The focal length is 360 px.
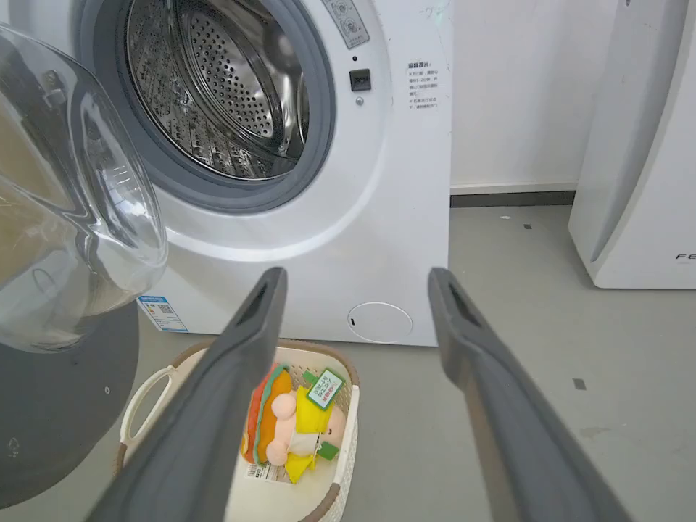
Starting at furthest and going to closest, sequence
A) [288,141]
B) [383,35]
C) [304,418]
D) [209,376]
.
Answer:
[288,141] → [304,418] → [383,35] → [209,376]

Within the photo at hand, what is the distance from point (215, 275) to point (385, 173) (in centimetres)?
36.0

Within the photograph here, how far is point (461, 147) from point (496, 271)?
0.326 meters

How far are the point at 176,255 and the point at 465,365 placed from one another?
616mm

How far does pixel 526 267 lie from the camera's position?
0.811 meters

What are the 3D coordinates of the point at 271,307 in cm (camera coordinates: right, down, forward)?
(-2.0, 1.2, 9.4)

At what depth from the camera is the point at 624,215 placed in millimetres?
602

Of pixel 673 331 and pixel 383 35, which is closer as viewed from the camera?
pixel 383 35

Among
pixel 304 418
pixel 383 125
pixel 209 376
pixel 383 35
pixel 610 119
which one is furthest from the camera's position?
pixel 610 119

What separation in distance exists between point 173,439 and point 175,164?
58.6 centimetres

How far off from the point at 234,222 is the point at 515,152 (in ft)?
2.327

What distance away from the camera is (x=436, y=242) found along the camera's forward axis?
0.494 meters

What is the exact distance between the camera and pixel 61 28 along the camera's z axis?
41.8 centimetres

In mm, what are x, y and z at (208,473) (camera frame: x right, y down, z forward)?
(-23, 35, 59)

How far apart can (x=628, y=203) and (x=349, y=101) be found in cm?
53.8

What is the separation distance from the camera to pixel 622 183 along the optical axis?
597mm

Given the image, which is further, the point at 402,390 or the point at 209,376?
the point at 402,390

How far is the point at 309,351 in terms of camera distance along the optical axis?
54.0 centimetres

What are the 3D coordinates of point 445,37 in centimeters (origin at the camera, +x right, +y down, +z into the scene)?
(9.3, -21.4, 33.5)

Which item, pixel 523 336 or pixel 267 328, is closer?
pixel 267 328

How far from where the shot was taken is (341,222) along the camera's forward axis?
1.682ft

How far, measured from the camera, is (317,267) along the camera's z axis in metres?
0.564

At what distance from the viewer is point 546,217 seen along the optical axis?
0.936 meters
